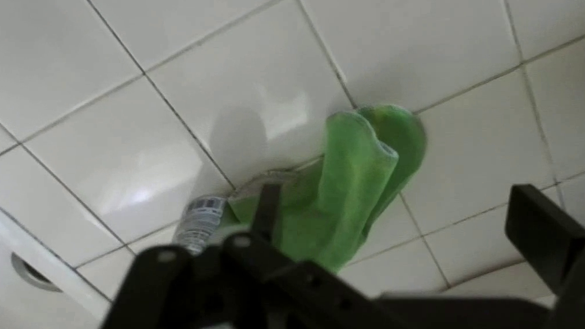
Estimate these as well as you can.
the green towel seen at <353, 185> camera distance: 25 centimeters
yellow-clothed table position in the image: yellow-clothed table not found
